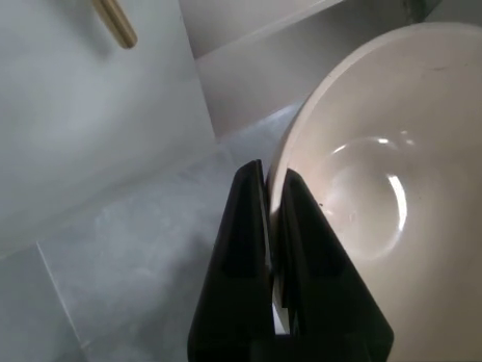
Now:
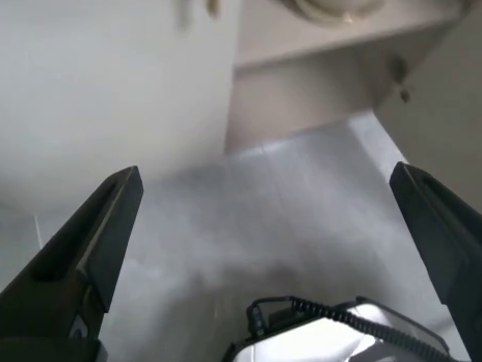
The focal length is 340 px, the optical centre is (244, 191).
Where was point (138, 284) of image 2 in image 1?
[155, 290]
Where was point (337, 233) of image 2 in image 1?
hidden
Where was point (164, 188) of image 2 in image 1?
[162, 187]
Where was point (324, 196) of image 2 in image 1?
hidden
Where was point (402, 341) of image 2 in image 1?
hidden
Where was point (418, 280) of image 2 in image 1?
hidden
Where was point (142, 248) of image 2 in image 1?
[152, 253]
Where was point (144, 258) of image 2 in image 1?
[156, 263]
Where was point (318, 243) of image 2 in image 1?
hidden
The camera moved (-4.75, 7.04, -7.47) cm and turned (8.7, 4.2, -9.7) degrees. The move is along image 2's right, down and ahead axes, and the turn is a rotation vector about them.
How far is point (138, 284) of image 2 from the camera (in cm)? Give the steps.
Match in image 1: (155, 290)
Lens distortion: small
Without the rotation = (155, 290) rotated by (-8.7, -4.2, 9.7) degrees = (101, 332)
Disparity in y = 332 − 284 = 48 px
Pixels from centre = 332 − 191 = 141 px
Depth = (focal length × move down − pixels from centre × move ahead) / disparity = (340 × 7.04 − 141 × (-7.47)) / 48 = (2393.6 − (-1053.27)) / 48 = 3446.87 / 48 = 71.8 cm
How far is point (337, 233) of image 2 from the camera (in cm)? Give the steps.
Match in image 1: hidden, so can't triangulate
Depth by eye ≈ 81.9 cm
